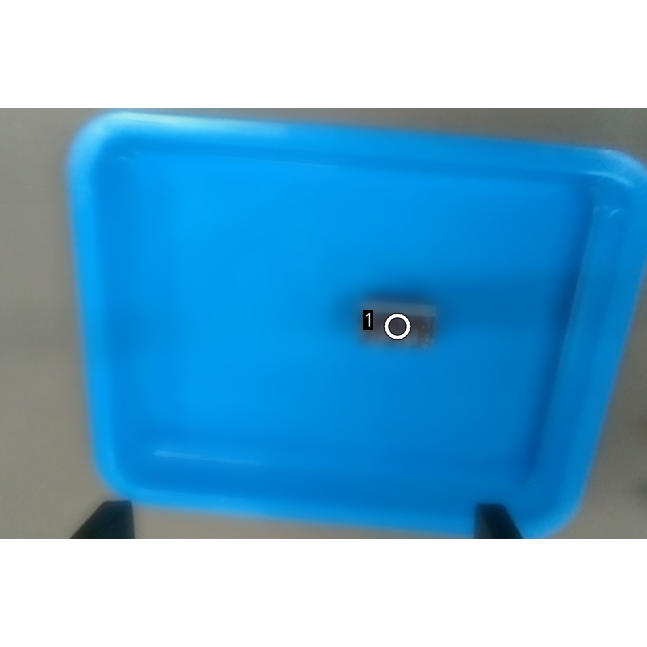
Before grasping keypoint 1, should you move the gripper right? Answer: Yes.
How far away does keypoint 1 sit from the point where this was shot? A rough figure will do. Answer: Keypoint 1 is at a depth of 14in.
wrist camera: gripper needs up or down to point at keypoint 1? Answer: In the gripper's camera frame, the direction toward keypoint 1 is up.
